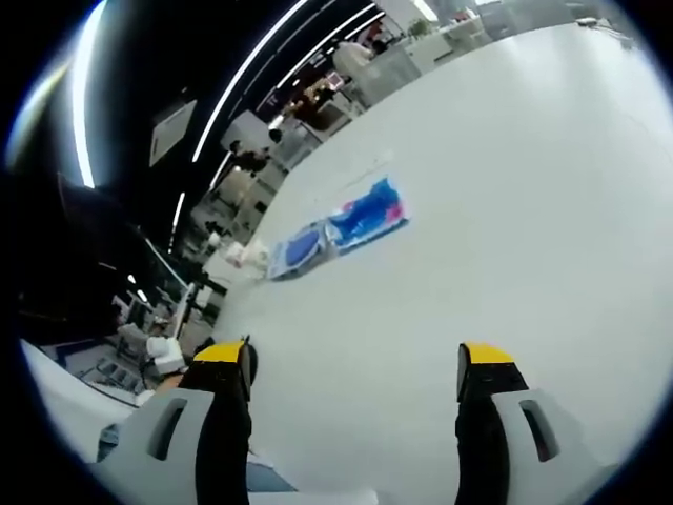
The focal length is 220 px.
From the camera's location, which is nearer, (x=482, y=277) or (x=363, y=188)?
(x=482, y=277)

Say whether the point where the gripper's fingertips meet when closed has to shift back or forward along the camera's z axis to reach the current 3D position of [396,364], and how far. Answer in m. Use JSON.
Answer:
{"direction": "forward", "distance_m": 0.058}

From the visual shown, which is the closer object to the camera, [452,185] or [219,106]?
[452,185]

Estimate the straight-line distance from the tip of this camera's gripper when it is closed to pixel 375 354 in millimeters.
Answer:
100

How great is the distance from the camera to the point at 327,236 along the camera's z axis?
381 millimetres

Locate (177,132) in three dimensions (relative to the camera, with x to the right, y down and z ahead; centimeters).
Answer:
(-290.0, -193.0, 253.6)

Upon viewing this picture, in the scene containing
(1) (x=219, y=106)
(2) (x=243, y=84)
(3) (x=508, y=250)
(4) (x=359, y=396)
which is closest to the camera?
(3) (x=508, y=250)

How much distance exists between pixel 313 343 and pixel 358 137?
0.654m

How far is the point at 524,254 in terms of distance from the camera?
15.2 centimetres

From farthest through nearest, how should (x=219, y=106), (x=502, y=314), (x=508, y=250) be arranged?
(x=219, y=106)
(x=508, y=250)
(x=502, y=314)

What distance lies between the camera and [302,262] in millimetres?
414

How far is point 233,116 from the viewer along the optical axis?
458.2 cm

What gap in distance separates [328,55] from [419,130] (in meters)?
3.327

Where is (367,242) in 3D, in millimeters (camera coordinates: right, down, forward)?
(28, -5, 326)

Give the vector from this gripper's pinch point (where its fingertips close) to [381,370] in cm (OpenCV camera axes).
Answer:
(2.1, 6.7, 6.4)

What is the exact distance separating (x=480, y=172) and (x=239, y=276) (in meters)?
0.821

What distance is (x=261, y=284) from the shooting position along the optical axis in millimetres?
546

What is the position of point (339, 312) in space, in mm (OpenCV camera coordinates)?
(-12, 88, 284)

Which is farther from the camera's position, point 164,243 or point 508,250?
point 164,243

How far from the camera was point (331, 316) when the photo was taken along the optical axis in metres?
0.290

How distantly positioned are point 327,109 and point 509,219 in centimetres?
255.9

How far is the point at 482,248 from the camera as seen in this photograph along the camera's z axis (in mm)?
189

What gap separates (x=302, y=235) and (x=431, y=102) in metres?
0.473

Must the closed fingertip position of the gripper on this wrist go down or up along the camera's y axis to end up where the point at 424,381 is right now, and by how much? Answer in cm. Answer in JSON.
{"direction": "down", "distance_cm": 6.1}

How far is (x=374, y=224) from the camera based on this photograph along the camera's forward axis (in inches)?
12.94

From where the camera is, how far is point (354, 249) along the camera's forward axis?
1.117ft

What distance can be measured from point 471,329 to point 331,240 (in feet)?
0.853
